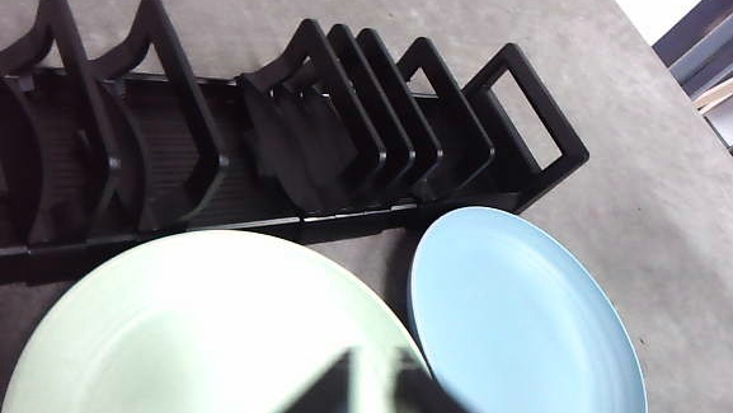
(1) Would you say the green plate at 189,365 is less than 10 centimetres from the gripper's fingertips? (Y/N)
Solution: N
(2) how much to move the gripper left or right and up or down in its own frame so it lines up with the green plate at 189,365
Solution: 8.9 centimetres to the left, 7.8 centimetres down
